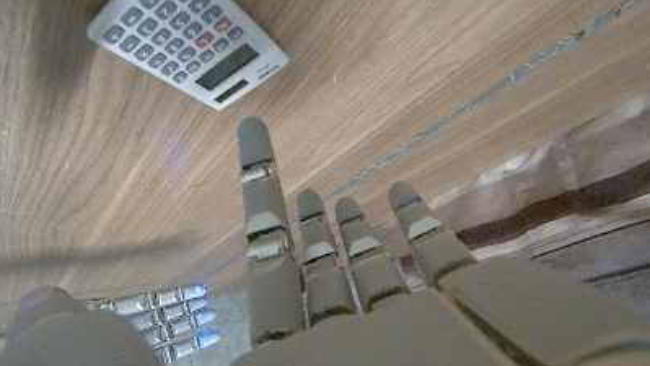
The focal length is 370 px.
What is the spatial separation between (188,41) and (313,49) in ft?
0.240

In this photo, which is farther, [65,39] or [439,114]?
[439,114]

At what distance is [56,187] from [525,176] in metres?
0.569

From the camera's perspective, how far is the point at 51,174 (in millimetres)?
245

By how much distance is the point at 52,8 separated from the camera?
0.493 ft

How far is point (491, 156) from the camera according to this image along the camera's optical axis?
52.9cm

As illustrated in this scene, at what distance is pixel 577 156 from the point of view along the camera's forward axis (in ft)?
1.689

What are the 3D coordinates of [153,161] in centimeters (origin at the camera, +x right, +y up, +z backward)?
(-13.0, 1.4, -27.1)

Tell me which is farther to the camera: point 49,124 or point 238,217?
point 238,217

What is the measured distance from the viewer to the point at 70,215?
305 millimetres

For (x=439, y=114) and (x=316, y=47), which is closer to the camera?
(x=316, y=47)

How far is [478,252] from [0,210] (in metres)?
0.574

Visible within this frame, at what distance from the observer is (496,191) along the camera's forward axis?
57.7 centimetres

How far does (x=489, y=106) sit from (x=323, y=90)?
19.4cm

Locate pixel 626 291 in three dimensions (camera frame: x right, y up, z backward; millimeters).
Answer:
(348, -119, -437)

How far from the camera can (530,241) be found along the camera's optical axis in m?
0.521

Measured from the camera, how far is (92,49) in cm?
17.3

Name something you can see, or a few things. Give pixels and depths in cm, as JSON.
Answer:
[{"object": "calculator", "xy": [188, 31], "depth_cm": 17.3}]
